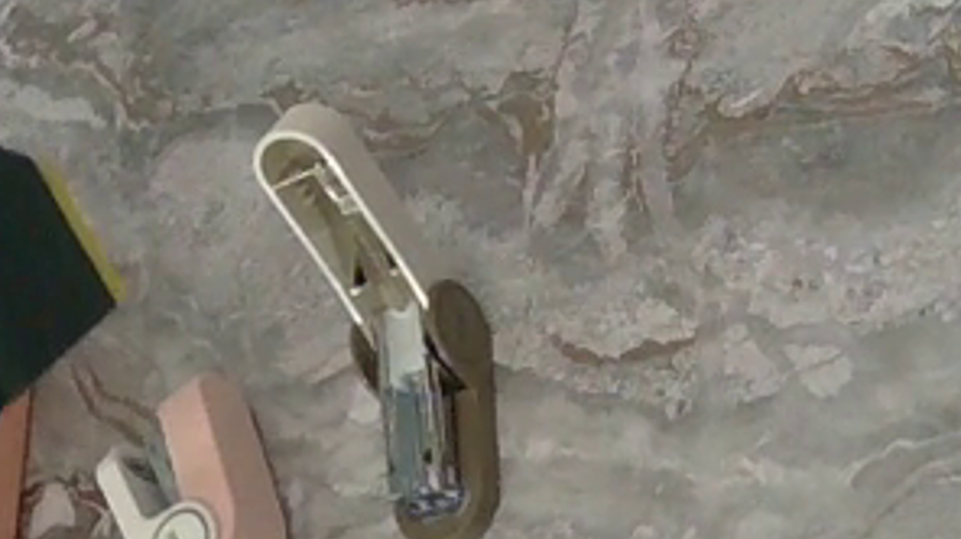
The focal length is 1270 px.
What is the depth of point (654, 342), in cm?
30.6
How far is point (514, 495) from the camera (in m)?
0.312
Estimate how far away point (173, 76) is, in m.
0.460
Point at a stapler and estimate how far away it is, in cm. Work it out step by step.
Pixel: (420, 375)
Edge pixels: (314, 105), (486, 533)
Apparent size = sqrt((486 - 314)**2 + (533 - 105)**2) = 461 px
Real size ~ 11.1 cm
Depth = focal length * real size / apparent size = 1270 * 11.1 / 461 = 30.6 cm
